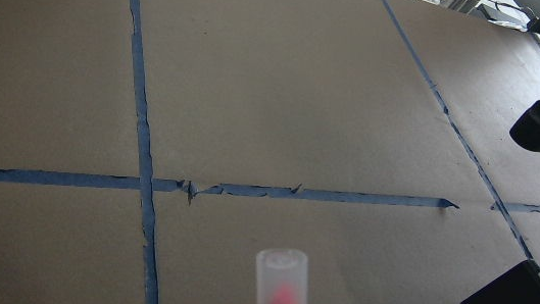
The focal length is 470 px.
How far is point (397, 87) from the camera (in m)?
0.59
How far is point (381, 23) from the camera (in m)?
0.69
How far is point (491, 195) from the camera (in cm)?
52.4
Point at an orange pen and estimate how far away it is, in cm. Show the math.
Pixel: (282, 289)
Edges: (256, 289), (307, 289)
Size in pixels = 307 − 256 = 51 px
Actual size ≈ 1.6 cm
Depth = focal length × actual size / size in pixels = 470 × 1.6 / 51 = 14.7 cm
